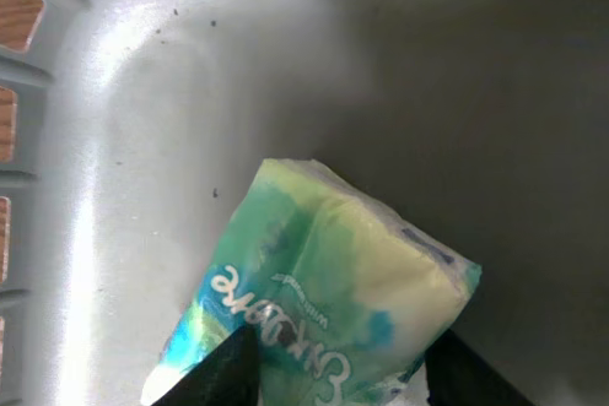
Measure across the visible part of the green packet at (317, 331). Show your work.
Real span: about 4.6 cm
Opposite edges: (208, 269), (407, 382)
Apparent span = sqrt((407 - 208)^2 + (382 - 269)^2) = 229 px
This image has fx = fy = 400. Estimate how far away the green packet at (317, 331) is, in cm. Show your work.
Depth = focal length * real span / apparent span = 400 * 4.6 / 229 = 8.0 cm
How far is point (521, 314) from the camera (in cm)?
9.3
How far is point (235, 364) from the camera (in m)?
0.07
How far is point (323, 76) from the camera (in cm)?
10.2
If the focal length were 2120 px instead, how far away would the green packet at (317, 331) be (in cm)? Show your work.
Depth = focal length * real span / apparent span = 2120 * 4.6 / 229 = 42.6 cm
